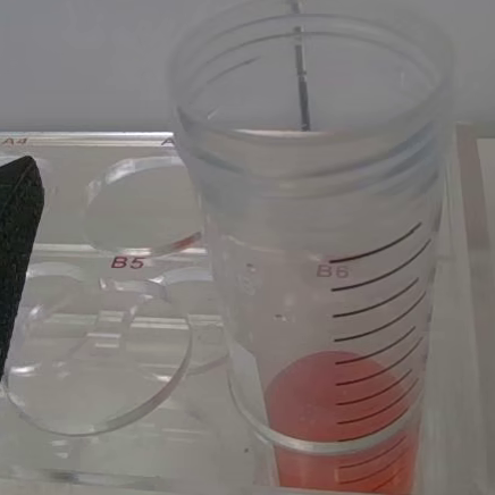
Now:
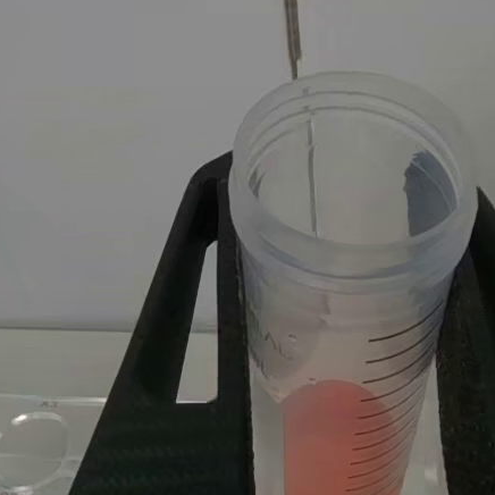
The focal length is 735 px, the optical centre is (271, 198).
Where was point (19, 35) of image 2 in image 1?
out of view
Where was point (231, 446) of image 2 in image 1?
on the gripper
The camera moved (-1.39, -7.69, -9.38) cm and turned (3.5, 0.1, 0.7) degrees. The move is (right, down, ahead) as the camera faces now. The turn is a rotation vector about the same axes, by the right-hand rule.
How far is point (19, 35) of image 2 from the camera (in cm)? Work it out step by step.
Match in image 1: out of view, so can't triangulate
Depth ≈ 29.8 cm
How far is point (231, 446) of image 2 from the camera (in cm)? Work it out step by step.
Match in image 1: it moves with the camera, so can't triangulate
Depth ≈ 7.3 cm
